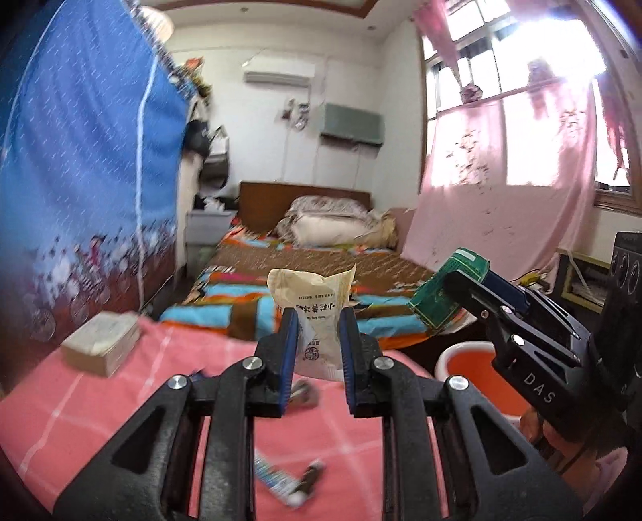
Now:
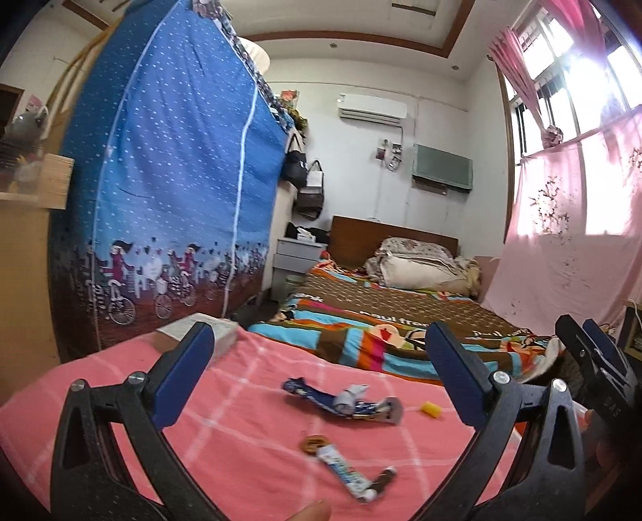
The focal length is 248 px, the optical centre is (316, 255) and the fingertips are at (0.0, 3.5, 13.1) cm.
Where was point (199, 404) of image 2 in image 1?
[110, 419]
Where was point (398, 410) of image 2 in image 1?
[314, 391]
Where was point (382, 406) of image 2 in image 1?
[296, 390]
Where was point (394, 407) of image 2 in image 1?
[309, 388]
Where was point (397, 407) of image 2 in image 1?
[313, 388]
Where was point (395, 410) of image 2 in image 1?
[312, 391]
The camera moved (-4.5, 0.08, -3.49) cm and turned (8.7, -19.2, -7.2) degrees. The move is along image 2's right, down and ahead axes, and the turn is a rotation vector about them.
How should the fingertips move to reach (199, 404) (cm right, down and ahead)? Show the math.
Match in image 1: (110, 419)
Lens distortion: too large to triangulate
Estimated depth ~ 21.4 cm
Right of the camera ~ -13.0 cm
Down from the camera ~ 16.5 cm
From the fingertips = (right, down, depth) - fingertips = (-13.0, 16.5, 21.4) - (0.0, 3.5, 13.1) = (-13.0, 13.0, 8.3) cm
Is that point where the fingertips would close? no
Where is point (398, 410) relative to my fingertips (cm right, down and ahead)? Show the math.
Match in image 1: (314, 391)
Lens distortion: too large to triangulate
Estimated depth ~ 24.1 cm
Right of the camera ~ 9.8 cm
Down from the camera ~ 18.5 cm
From the fingertips = (right, down, depth) - fingertips = (9.8, 18.5, 24.1) - (0.0, 3.5, 13.1) = (9.8, 15.0, 11.0) cm
Is that point where the fingertips would close? no
